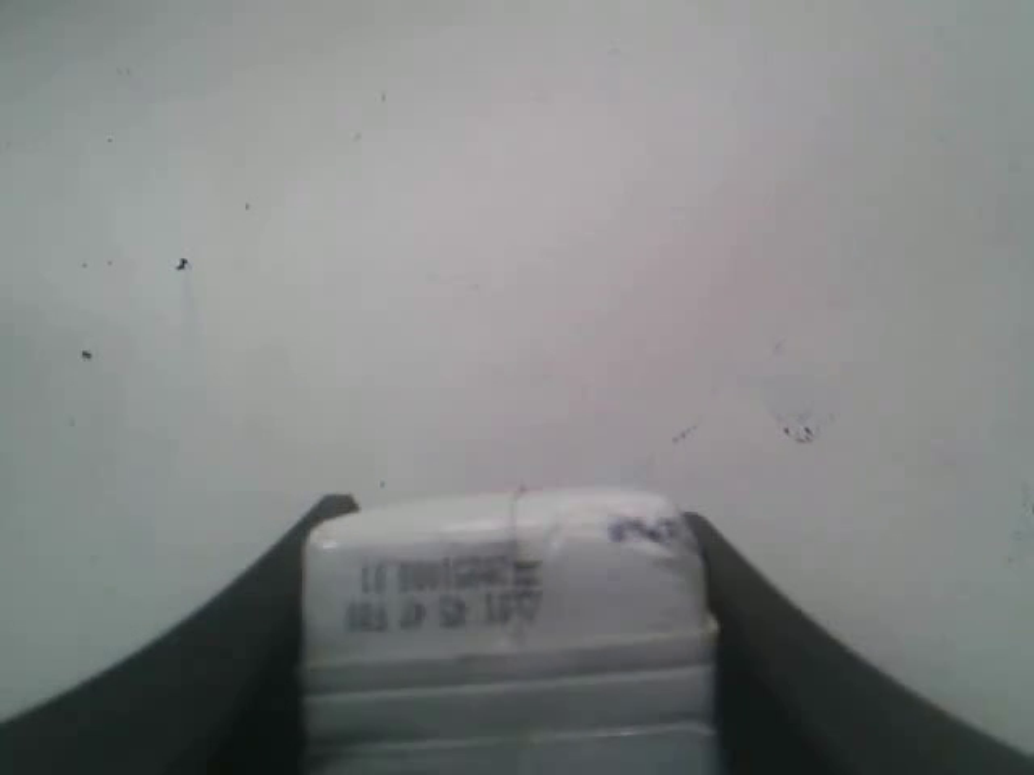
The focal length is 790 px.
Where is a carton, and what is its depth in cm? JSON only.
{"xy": [509, 620], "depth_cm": 8.4}
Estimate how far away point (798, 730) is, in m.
0.07
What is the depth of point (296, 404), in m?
0.20
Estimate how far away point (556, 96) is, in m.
0.21
